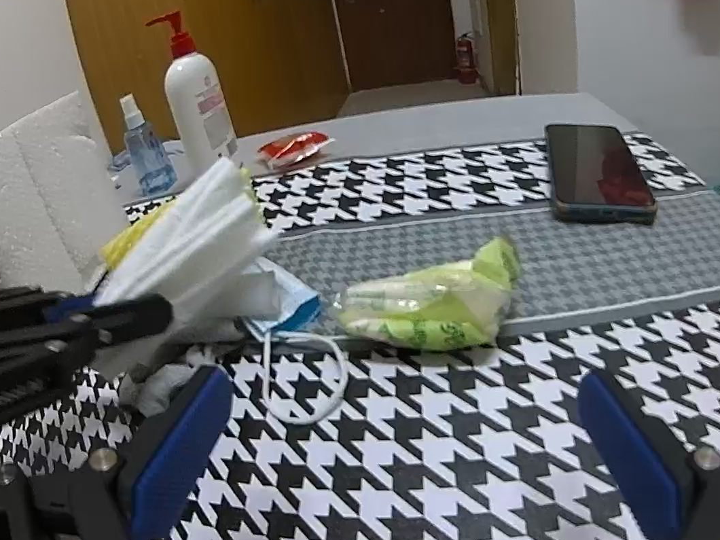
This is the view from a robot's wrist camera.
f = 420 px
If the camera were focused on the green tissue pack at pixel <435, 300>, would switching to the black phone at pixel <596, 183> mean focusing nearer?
No
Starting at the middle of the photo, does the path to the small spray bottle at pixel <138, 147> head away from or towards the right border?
Away from
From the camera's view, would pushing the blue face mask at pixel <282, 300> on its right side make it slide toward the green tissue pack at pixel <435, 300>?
No
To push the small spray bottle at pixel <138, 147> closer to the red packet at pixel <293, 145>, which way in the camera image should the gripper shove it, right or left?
Right
